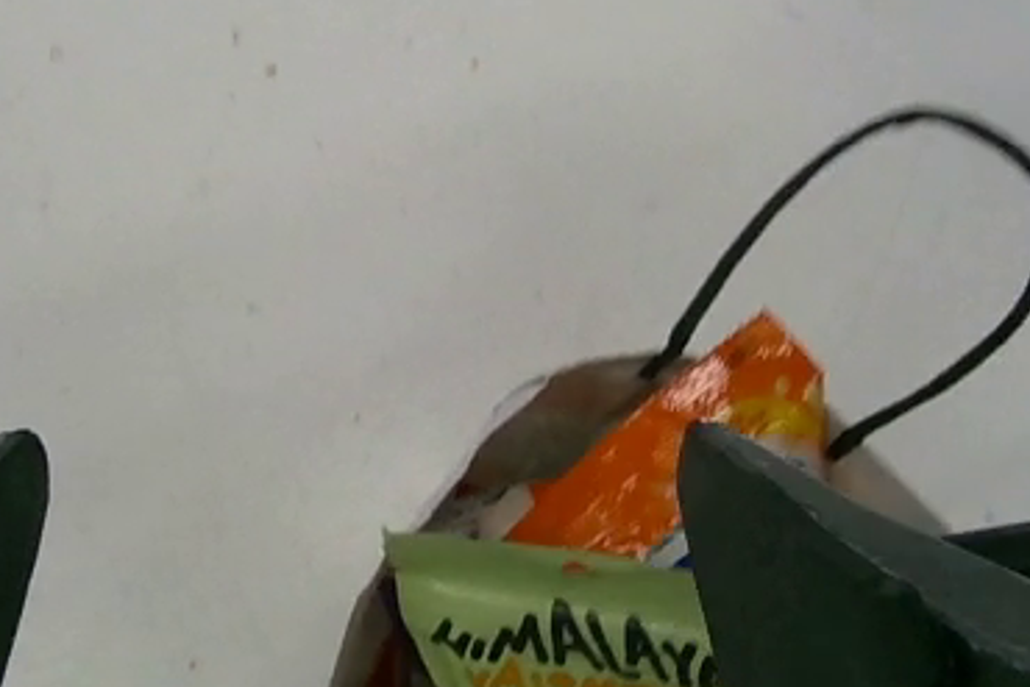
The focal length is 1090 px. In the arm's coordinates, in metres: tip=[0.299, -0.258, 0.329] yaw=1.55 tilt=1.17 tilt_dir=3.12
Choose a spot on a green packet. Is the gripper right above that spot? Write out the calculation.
Green packet: pixel (588, 677)
Where the gripper would land: (385, 573)
Gap right in the picture ≈ 0.050 m
Gap up in the picture ≈ -0.035 m
Picture right, in the arm's axes = (cos(yaw), sin(yaw)) = (cos(1.55), sin(1.55)) = (0.021, 1.000)
Picture up, in the arm's axes = (-sin(yaw), cos(yaw)) = (-1.000, 0.021)
Move = gap right × picture right + gap up × picture up = 0.050 × (0.021, 1.000) + (-0.035) × (-1.000, 0.021) = (0.036, 0.049) m
New position = tip + move = (0.299, -0.258) + (0.036, 0.049) = (0.335, -0.209) m
Distance to move = √(0.036² + 0.049²) = 0.061 m
Lined up (within 0.02 m)? 0.061 ≥ 0.02, so no
